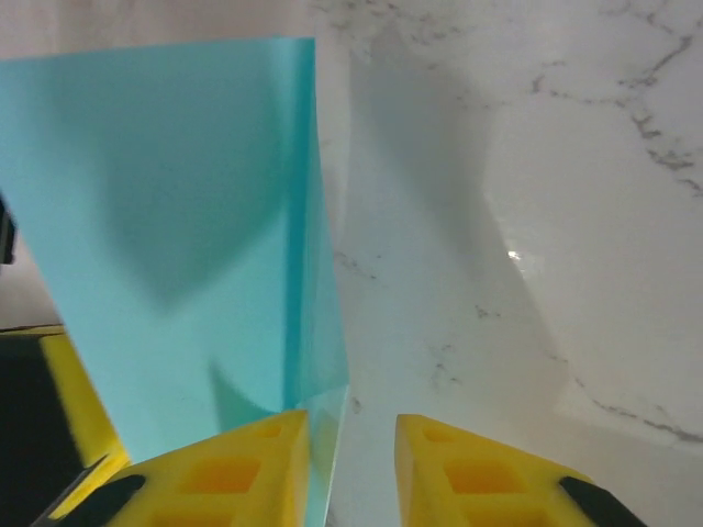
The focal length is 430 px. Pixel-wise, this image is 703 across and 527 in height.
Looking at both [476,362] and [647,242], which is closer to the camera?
[647,242]

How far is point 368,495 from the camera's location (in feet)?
0.436

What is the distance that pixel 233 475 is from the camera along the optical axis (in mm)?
71

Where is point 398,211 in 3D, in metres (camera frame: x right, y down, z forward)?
(0.013, -0.016, 0.122)

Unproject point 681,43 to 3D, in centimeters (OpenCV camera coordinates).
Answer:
(5.6, -3.8, 7.2)

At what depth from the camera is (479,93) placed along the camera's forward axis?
0.102m

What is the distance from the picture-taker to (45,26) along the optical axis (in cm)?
51.0

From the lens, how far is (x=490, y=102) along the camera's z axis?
10.0cm

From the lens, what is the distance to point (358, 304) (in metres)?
0.136

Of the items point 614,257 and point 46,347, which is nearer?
point 614,257

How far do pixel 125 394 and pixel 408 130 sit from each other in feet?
0.342

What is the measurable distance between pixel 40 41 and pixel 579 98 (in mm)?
637

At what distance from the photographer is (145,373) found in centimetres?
11.5

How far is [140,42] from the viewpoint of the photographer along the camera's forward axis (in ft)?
1.051

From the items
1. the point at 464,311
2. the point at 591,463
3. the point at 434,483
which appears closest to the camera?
the point at 434,483

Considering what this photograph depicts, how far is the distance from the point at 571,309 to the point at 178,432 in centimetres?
10.6

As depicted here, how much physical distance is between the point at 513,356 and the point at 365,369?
0.165 ft
